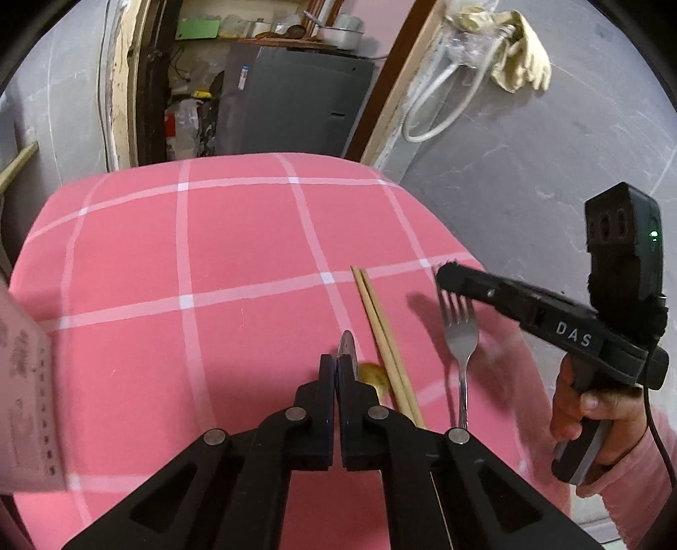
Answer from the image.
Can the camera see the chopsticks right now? Yes.
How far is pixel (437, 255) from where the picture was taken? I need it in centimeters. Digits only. 24.8
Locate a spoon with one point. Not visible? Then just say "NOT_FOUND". (374, 377)
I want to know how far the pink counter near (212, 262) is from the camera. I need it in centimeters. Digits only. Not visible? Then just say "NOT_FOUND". 16.8
